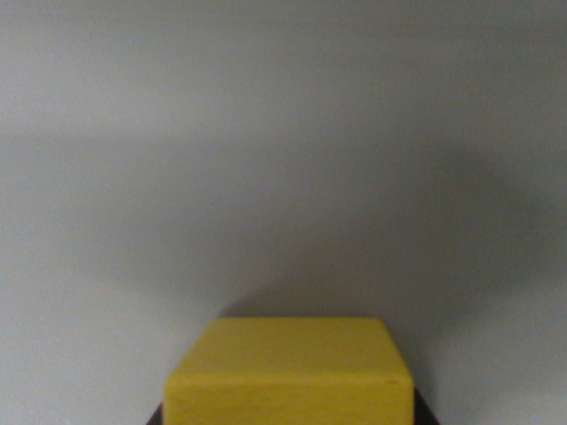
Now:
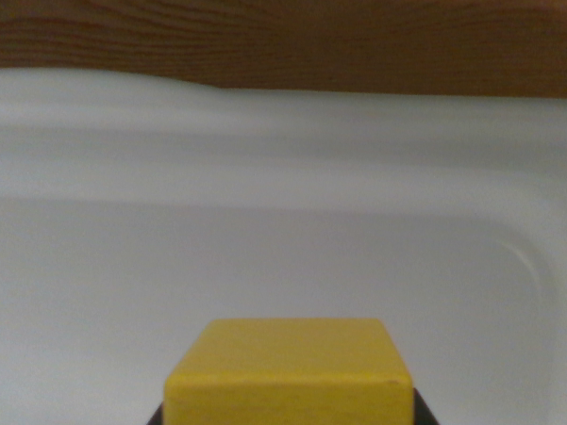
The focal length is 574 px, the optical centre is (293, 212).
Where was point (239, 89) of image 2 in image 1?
out of view
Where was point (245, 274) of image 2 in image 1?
[146, 304]
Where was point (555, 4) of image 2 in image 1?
out of view
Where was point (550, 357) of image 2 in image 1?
out of view
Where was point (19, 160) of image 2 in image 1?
out of view
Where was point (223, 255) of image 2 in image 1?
[91, 259]
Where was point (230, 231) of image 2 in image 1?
[108, 200]
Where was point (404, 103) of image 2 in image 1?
out of view
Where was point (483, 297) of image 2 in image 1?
out of view
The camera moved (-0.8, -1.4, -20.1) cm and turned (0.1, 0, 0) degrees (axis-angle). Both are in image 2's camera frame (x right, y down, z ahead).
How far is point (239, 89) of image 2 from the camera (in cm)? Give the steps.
In image 1: out of view, so can't triangulate
Depth by eye ~ 34.5 cm
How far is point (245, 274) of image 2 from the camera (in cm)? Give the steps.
In image 1: (146, 304)
Lens distortion: small
Corrected for the turn = (146, 304) rotated by (-0.1, 0, 0) degrees = (146, 305)
Parallax in x = 146 - 245 = -99 px
Pixels from centre = 146 - 293 = -147 px
Depth = (focal length * move right - pixels from centre * move ahead) / parallax = (574 * (-0.8) - (-147) * (-20.1)) / (-99) = (-459.2 - 2954.7) / (-99) = -3413.9 / (-99) = 34.5 cm
